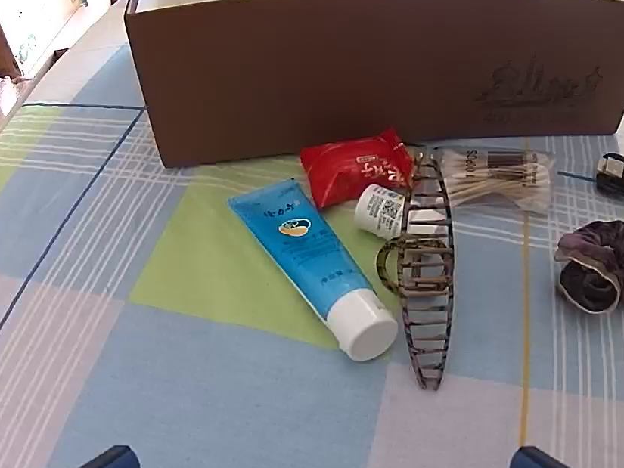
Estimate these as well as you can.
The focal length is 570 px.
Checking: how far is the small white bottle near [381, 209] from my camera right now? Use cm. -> About 31.0 cm.
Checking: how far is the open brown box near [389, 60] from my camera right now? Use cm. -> About 31.3 cm.
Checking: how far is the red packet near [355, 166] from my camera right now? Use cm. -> About 33.1 cm.
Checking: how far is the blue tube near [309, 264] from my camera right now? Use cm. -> About 29.0 cm.
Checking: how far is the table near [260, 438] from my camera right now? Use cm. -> About 25.9 cm.
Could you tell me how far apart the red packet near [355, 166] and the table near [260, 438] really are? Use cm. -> About 17.1 cm.
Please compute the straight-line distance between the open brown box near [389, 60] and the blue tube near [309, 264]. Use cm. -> About 13.7 cm.
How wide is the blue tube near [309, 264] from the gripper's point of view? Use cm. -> About 3.4 cm.
